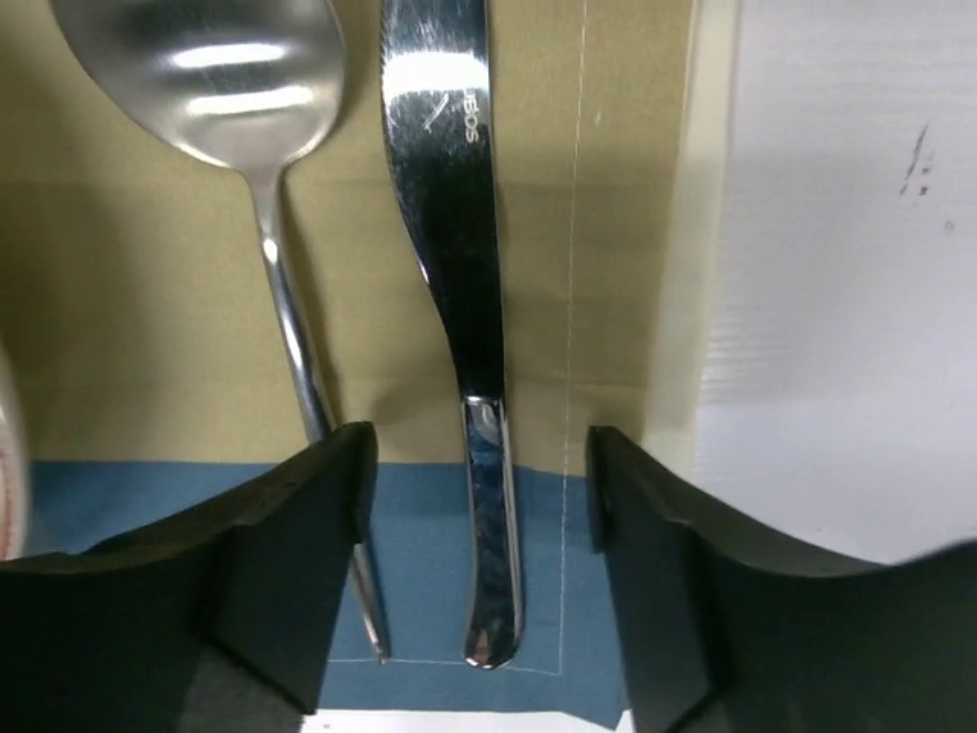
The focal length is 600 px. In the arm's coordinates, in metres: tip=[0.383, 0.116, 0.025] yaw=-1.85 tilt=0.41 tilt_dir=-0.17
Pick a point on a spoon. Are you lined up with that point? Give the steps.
Spoon: at (232, 80)
Spot straight below the gripper: (480, 428)
Error right in the picture ≈ -0.045 m
Error up in the picture ≈ 0.082 m
Picture right, in the arm's axes = (cos(yaw), sin(yaw)) = (cos(-1.85), sin(-1.85)) = (-0.276, -0.961)
Picture up, in the arm's axes = (-sin(yaw), cos(yaw)) = (0.961, -0.276)
Move = error right × picture right + error up × picture up = -0.045 × (-0.276, -0.961) + 0.082 × (0.961, -0.276) = (0.091, 0.021) m
Goal = tip + move = (0.383, 0.116) + (0.091, 0.021) = (0.474, 0.137) m
Distance to move = √(0.091² + 0.021²) = 0.093 m
Lined up (within 0.02 m)? 0.093 ≥ 0.02, so no
